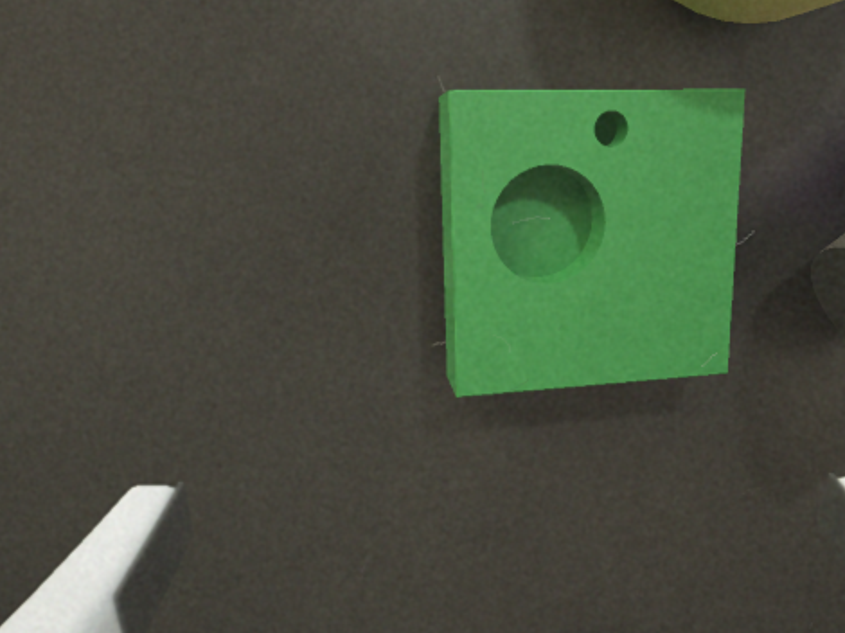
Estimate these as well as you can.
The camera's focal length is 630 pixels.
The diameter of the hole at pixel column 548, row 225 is 3 cm.
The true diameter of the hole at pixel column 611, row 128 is 1 cm.
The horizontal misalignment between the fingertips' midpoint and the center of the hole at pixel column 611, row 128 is 7 cm.
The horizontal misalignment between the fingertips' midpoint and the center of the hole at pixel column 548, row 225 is 4 cm.
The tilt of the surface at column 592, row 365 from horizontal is 0°.
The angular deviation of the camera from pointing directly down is 15°.
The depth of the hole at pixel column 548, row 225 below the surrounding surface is 1 cm.
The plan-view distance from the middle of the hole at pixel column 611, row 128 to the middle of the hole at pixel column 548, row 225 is 3 cm.
